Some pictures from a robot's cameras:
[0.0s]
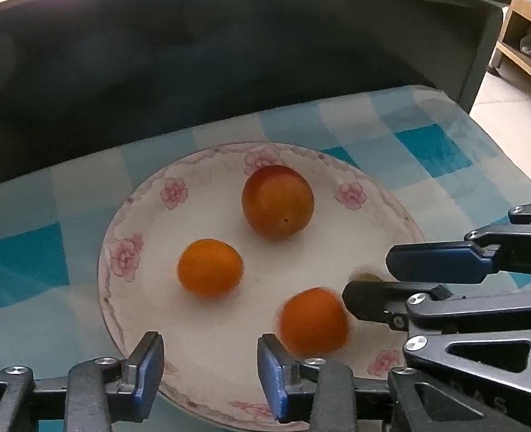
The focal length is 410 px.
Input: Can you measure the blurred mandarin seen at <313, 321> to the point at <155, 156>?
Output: 0.175 m
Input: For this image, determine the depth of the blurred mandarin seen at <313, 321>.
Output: 0.189 m
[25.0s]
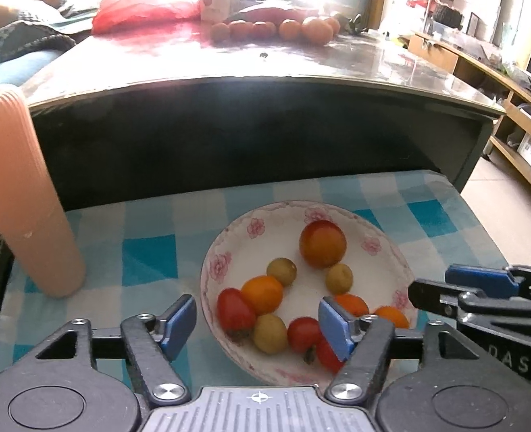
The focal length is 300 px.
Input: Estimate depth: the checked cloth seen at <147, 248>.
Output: 0.280 m
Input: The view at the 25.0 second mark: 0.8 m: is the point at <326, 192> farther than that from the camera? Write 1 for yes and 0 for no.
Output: 0
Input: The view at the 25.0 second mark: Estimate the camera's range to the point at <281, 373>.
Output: 0.191 m
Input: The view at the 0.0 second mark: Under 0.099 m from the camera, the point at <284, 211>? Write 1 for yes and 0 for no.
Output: 0
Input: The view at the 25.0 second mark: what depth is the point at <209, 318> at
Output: 0.204 m
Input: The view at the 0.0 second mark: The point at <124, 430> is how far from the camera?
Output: 0.172 m
